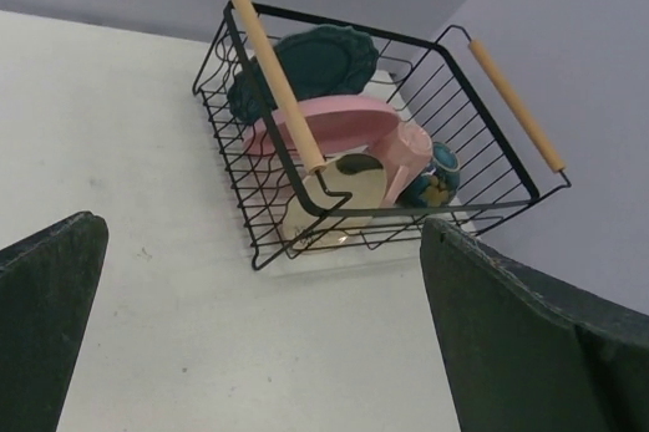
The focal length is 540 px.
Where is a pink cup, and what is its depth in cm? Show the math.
Pixel: (400, 150)
Opposite edges: (375, 143), (413, 177)
Size in pixels = sqrt((413 - 375)^2 + (177 - 143)^2) = 51 px
Real size: about 6.9 cm
Depth = focal length * real size / size in pixels = 540 * 6.9 / 51 = 73.1 cm
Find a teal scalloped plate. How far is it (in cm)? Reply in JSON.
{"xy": [326, 56], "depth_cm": 69.1}
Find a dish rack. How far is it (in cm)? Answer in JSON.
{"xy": [419, 81], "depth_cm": 98.6}
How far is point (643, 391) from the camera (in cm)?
5.7
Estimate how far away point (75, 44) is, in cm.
69.7
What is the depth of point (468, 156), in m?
0.923
